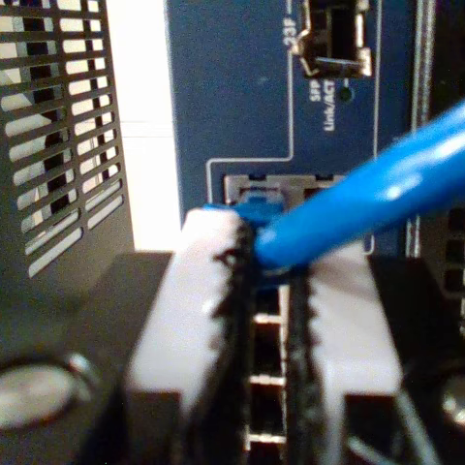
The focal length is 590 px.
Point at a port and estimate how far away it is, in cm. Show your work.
Pixel: (331, 48)
Endpoints: (297, 39), (364, 39)
Apparent size = 364 - 297 = 67 px
Actual size ~ 1.1 cm
Depth = focal length * actual size / apparent size = 590 * 1.1 / 67 = 9.7 cm
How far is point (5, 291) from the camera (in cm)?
32.7
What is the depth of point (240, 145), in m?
0.110
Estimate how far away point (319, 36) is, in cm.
10.2
